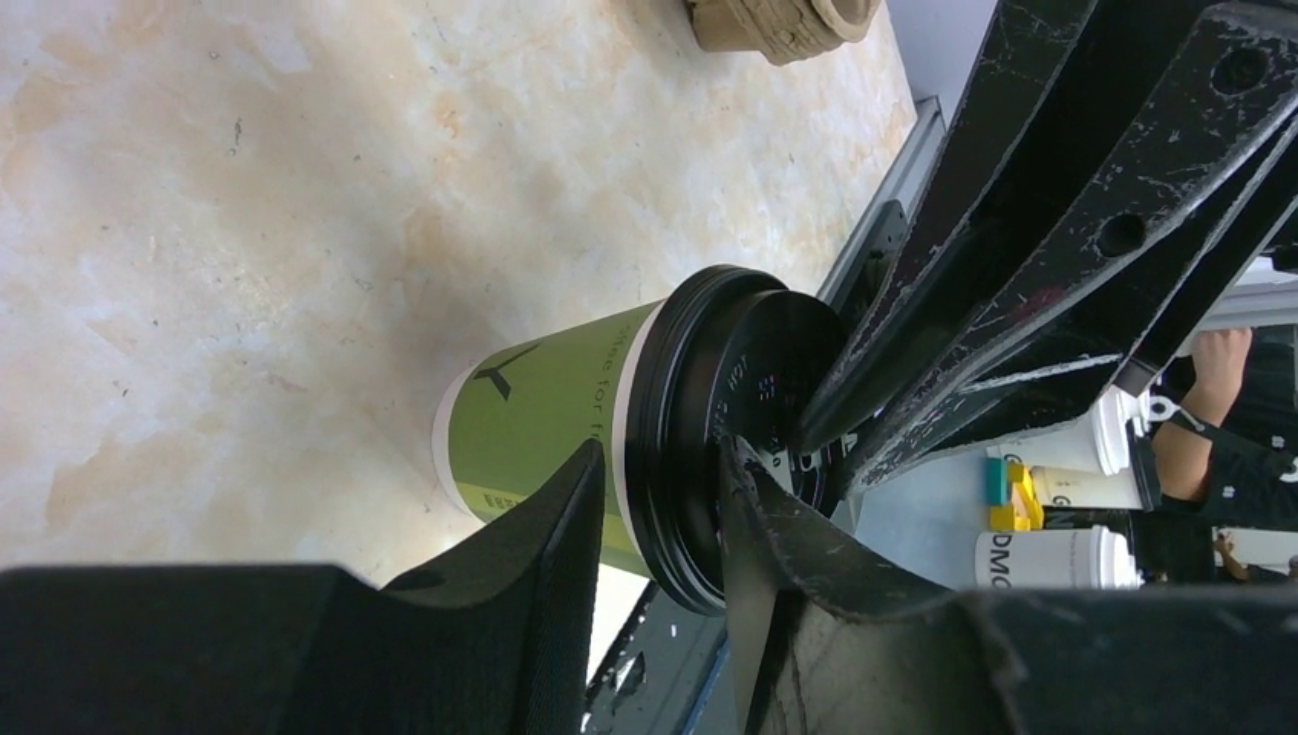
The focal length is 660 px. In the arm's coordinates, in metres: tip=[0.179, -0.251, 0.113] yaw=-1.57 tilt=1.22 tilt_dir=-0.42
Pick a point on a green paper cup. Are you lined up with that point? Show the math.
Green paper cup: pixel (695, 368)
Spot straight below the gripper: (659, 453)
Error right in the picture ≈ 0.003 m
Error up in the picture ≈ 0.019 m
Picture right, in the arm's axes = (cos(yaw), sin(yaw)) = (cos(-1.57), sin(-1.57)) = (0.001, -1.000)
Picture up, in the arm's axes = (-sin(yaw), cos(yaw)) = (1.000, 0.001)
Move = error right × picture right + error up × picture up = 0.003 × (0.001, -1.000) + 0.019 × (1.000, 0.001) = (0.019, -0.003) m
Target = tip + move = (0.179, -0.251) + (0.019, -0.003) = (0.198, -0.254) m
Distance to move = √(0.019² + (-0.003)²) = 0.019 m
Lined up (within 0.02 m)? 0.019 < 0.02, so yes
